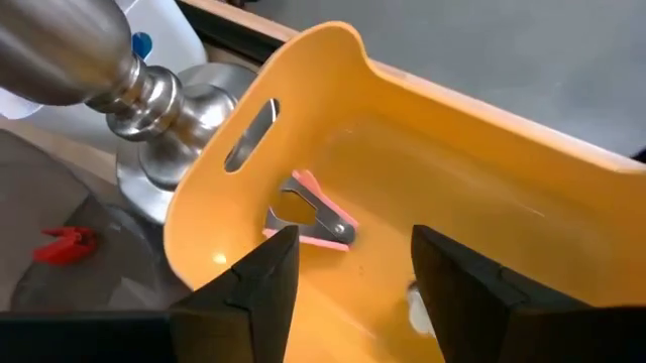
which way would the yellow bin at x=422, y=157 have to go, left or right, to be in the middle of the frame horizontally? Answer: left
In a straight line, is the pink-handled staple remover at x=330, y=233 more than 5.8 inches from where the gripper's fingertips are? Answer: no
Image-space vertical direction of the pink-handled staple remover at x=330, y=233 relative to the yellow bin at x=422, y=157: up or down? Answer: down
